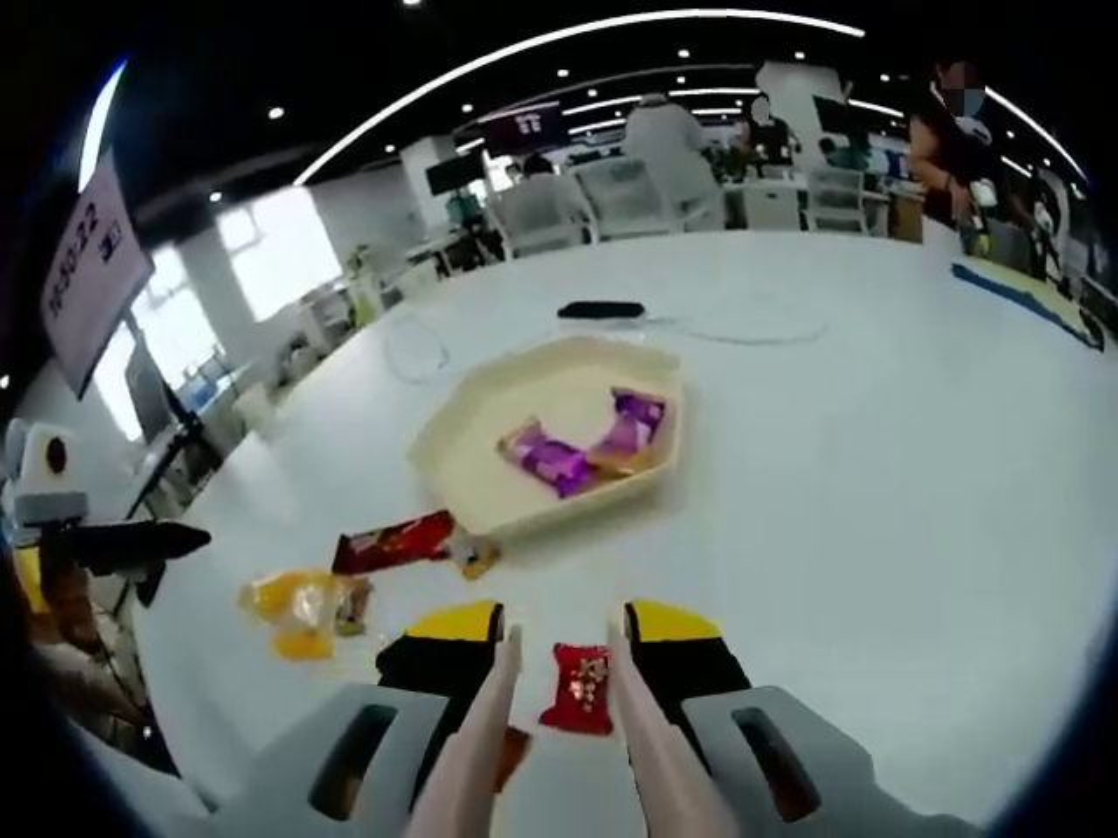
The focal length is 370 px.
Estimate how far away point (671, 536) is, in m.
0.190
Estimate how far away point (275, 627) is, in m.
0.183
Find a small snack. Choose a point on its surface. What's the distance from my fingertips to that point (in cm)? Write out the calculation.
Where the fingertips would meet: at (596, 584), depth ≈ 12.8 cm
Small snack: at (552, 461), depth ≈ 22.9 cm
Forward = object depth − fingertip depth = 22.9 − 12.8 = 10.1 cm
Right of the fingertips ≈ -1.9 cm
Down from the fingertips ≈ -3.8 cm
Straight-line distance = √(forward² + right² + down²) = √(10.1² + (-1.9)² + (-3.8)²) = 11.0 cm
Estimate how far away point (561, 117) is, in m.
1.938
